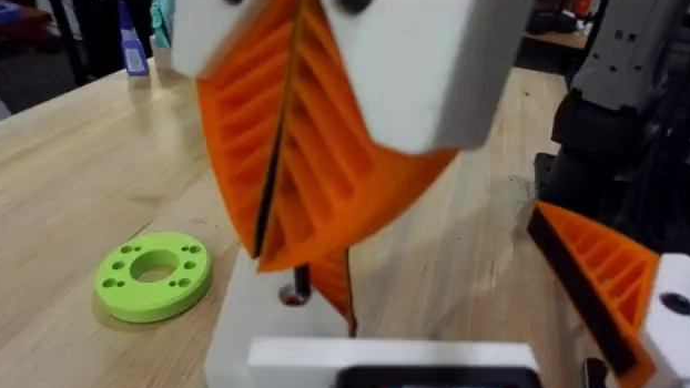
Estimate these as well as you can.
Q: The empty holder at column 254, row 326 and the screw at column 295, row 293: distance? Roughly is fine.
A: 4cm
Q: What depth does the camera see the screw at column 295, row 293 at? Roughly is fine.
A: 15cm
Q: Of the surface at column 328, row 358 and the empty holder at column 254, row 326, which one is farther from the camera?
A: The empty holder at column 254, row 326
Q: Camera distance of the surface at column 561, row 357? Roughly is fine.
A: 33cm
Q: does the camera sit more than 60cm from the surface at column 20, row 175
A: No
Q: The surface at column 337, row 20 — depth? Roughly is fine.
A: 9cm
